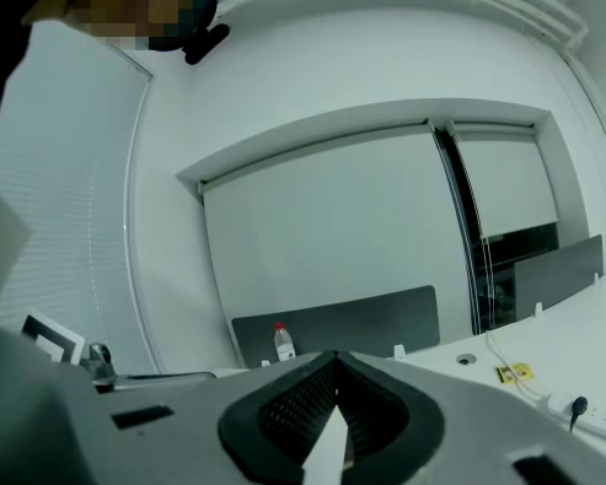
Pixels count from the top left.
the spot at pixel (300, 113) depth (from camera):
750mm
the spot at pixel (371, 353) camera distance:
559mm
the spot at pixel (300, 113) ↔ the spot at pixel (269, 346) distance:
993mm
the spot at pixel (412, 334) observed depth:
516mm
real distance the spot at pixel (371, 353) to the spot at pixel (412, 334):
161mm
